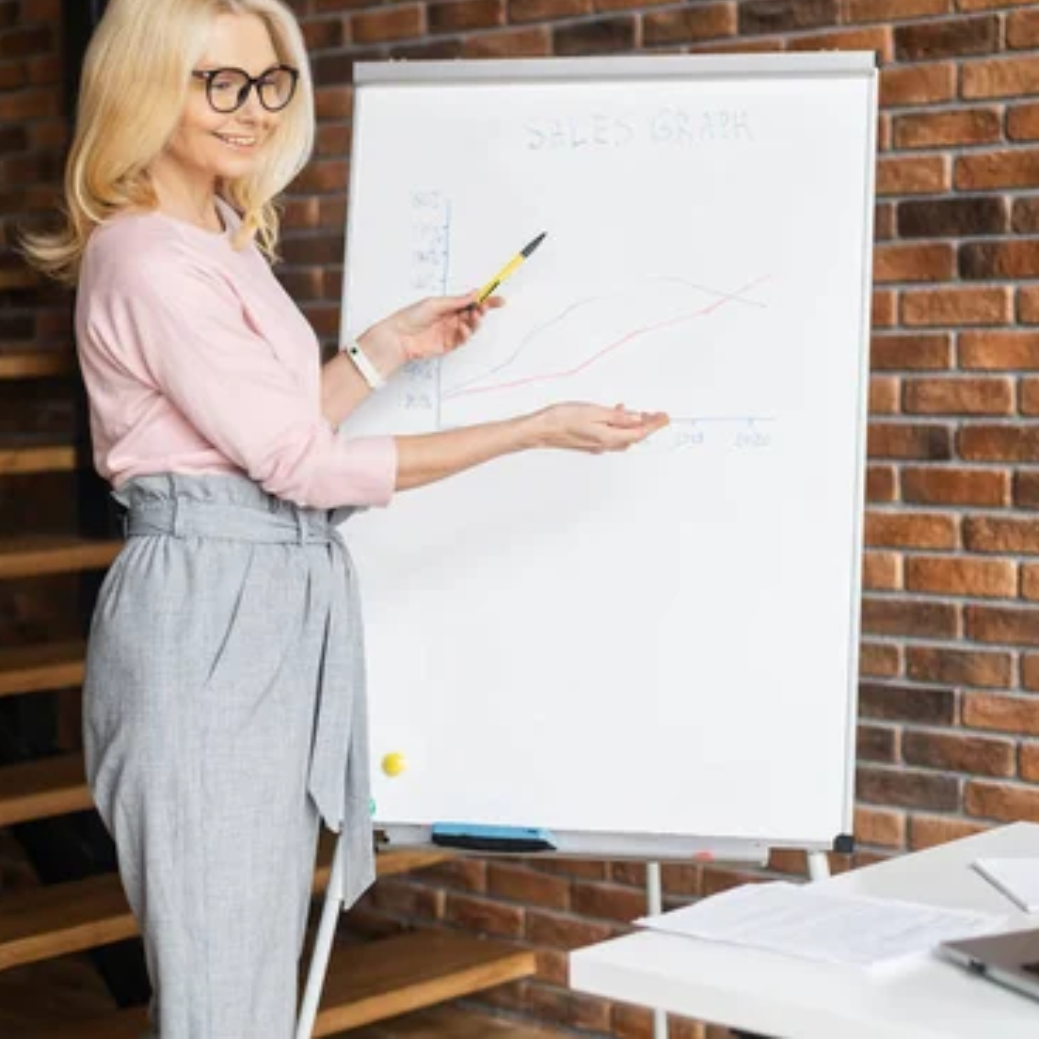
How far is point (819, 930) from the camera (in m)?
1.81
